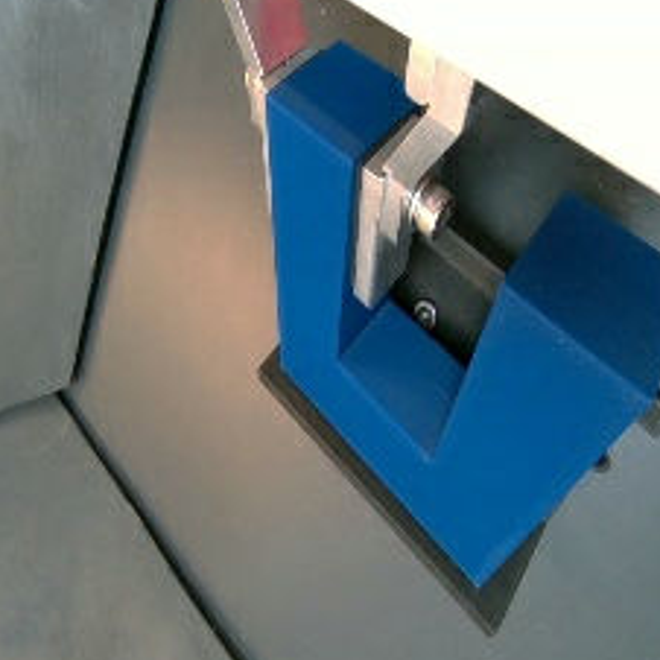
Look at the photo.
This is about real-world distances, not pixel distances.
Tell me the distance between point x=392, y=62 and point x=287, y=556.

19.7 centimetres

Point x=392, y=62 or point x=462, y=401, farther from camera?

point x=392, y=62

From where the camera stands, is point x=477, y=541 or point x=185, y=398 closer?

point x=477, y=541

